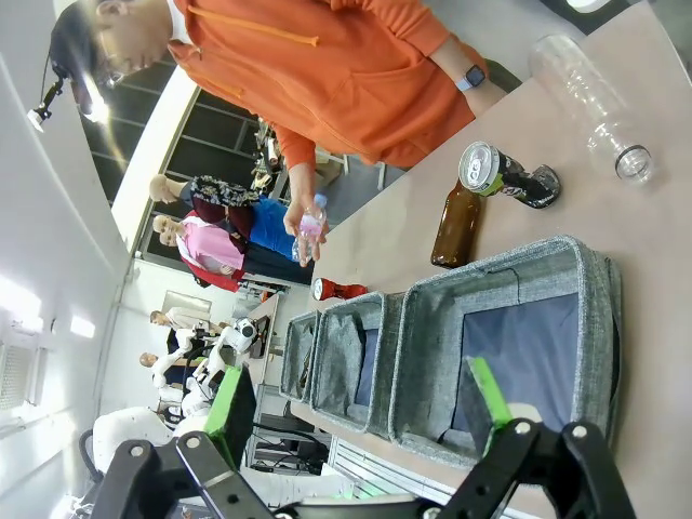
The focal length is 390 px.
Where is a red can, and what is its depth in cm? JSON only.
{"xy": [325, 289], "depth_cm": 85.0}
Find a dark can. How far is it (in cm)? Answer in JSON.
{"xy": [489, 172], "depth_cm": 38.8}
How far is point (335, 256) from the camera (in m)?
1.163
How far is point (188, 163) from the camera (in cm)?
546.8
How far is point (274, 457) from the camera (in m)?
2.384
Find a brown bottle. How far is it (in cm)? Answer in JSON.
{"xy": [455, 233], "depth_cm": 56.0}
